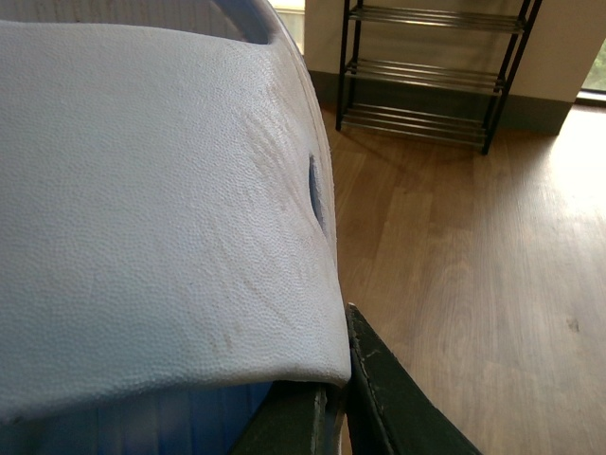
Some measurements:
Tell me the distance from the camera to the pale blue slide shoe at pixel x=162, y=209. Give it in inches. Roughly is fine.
2 inches
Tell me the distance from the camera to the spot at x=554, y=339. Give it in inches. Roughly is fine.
26 inches
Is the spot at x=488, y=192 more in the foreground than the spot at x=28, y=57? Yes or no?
No
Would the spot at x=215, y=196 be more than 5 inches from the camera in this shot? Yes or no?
No
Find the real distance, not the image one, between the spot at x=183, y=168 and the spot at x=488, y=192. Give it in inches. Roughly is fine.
41 inches
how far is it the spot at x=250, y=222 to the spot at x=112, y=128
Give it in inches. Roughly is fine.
1 inch
